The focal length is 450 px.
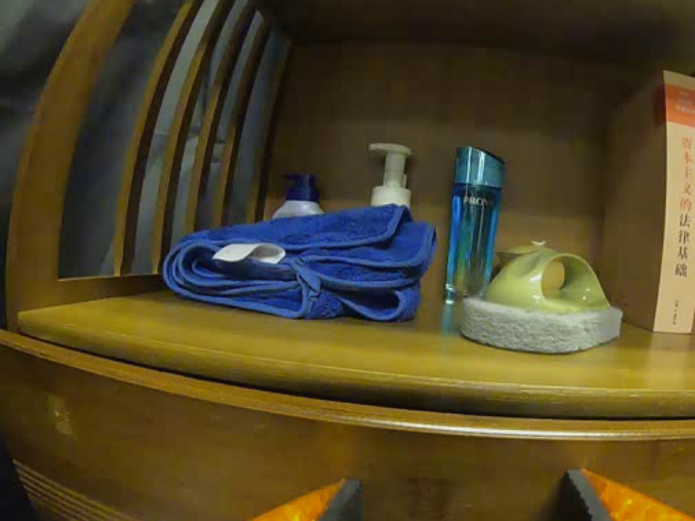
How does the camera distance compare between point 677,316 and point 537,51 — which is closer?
point 677,316

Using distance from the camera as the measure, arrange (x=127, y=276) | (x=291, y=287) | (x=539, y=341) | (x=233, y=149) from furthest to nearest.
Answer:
(x=233, y=149) → (x=127, y=276) → (x=291, y=287) → (x=539, y=341)

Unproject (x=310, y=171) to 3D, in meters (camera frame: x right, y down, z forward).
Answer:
(-0.050, -0.128, 0.562)

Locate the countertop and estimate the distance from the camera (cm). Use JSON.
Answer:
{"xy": [344, 352], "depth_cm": 21.0}

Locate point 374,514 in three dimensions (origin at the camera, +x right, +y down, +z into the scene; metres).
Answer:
(0.004, 0.104, 0.139)

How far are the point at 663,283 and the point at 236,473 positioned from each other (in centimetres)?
35.9

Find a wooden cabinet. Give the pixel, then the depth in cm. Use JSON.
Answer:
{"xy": [452, 443], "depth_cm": 13.4}

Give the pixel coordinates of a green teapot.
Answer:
(546,284)

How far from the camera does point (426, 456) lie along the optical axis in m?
0.136

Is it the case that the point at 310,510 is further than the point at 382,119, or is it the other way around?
the point at 382,119

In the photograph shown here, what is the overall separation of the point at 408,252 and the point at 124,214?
229mm

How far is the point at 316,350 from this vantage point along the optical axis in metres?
0.208

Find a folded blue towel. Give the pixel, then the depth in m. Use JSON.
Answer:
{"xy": [301, 265], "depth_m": 0.288}

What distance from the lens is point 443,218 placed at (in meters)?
0.523

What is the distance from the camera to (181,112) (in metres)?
0.369

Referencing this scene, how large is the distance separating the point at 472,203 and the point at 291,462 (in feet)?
1.256

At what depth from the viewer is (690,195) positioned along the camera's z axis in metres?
0.307

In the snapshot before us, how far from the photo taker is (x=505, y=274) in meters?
0.252

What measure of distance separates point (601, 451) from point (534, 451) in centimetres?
2.5

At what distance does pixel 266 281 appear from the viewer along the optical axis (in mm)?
308

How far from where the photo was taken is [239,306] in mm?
312
